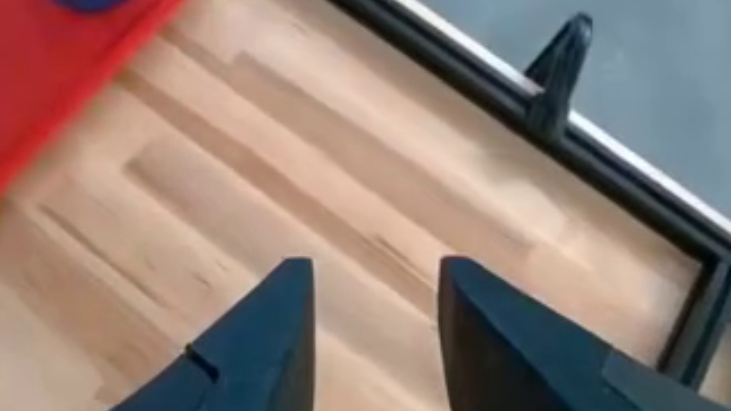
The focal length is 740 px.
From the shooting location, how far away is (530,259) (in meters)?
0.478

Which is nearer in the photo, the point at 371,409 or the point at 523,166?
the point at 371,409

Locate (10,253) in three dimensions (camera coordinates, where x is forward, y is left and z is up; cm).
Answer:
(40.4, 20.1, -2.7)

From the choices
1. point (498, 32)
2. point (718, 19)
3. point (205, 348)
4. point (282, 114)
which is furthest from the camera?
point (718, 19)

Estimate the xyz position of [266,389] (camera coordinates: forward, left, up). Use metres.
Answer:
(0.066, 0.009, -0.016)

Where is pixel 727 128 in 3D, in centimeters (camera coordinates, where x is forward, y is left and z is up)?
(164.9, -78.6, 17.1)

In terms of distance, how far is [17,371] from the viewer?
38.6cm

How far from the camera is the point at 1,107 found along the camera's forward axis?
1.405ft

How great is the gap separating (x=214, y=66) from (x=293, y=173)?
8.9 cm

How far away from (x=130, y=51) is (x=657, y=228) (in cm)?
35.9

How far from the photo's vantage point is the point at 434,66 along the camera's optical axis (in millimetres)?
504

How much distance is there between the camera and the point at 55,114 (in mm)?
414

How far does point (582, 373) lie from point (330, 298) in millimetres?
371

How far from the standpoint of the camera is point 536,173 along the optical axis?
50.0cm

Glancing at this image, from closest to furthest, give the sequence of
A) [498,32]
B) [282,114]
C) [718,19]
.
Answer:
[282,114] → [498,32] → [718,19]

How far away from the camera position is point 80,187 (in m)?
0.425

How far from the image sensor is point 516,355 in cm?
7.8

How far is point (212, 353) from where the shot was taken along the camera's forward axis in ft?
0.239

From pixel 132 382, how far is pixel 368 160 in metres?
0.195

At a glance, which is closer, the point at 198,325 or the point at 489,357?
the point at 489,357

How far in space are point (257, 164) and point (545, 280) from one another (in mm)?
195

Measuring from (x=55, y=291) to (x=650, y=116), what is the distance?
146.0 cm
